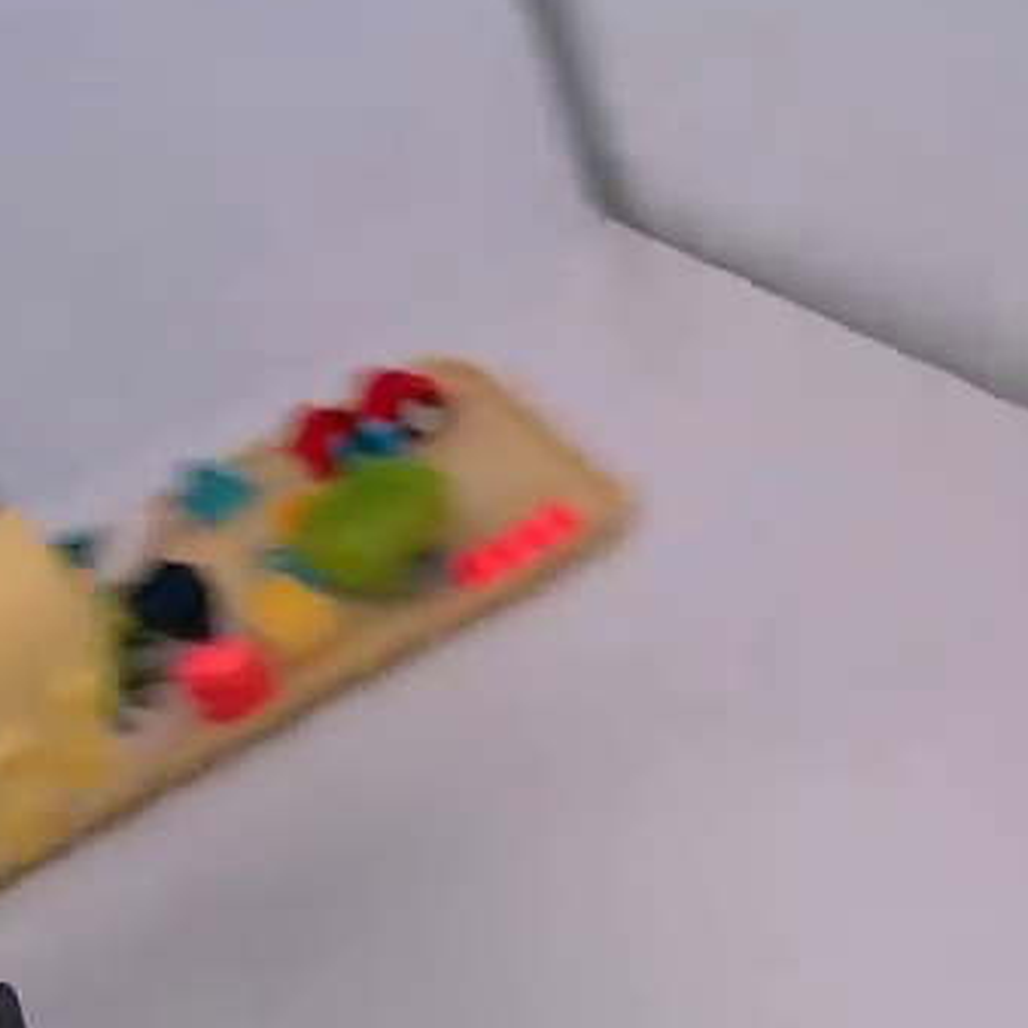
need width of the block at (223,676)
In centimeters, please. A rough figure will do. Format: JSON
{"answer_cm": 4}
